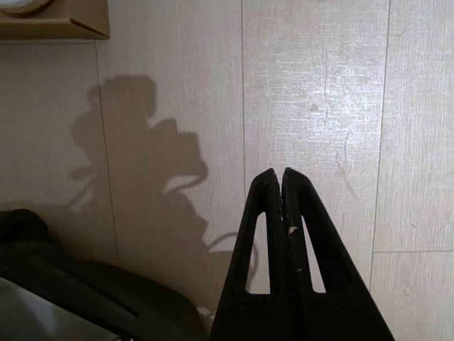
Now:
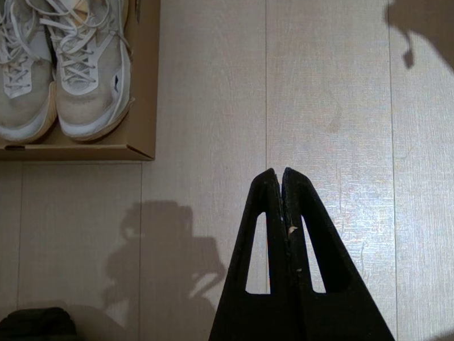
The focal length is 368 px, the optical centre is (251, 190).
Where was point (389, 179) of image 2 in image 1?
[381, 60]
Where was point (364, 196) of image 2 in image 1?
[352, 80]
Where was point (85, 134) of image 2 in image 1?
[16, 4]
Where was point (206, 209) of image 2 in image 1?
[176, 97]
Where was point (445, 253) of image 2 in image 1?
[432, 142]
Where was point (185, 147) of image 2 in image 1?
[145, 22]
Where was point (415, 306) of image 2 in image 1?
[394, 196]
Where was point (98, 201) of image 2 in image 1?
[49, 90]
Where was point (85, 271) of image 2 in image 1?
[47, 170]
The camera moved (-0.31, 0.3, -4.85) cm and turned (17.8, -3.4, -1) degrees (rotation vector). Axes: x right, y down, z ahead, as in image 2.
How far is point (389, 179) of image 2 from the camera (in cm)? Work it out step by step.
In image 1: (381, 60)
Lens distortion: small
Corrected for the turn = (381, 60) rotated by (-17.8, 3.4, 1) degrees = (399, 180)
Disparity in x = 399 - 389 = 10 px
Pixels from centre = 399 - 251 = 148 px
Depth = (focal length * move right - pixels from centre * move ahead) / disparity = (368 * (-0.31) - 148 * (-4.85)) / 10 = (-114.08 - (-717.8)) / 10 = 603.72 / 10 = 60.4 cm
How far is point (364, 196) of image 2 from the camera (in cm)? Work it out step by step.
In image 1: (352, 80)
Lens distortion: small
Corrected for the turn = (352, 80) rotated by (-17.8, 3.4, 1) degrees = (372, 198)
Disparity in x = 372 - 364 = 8 px, too small to triangulate
Depth by eye ~ 59.9 cm
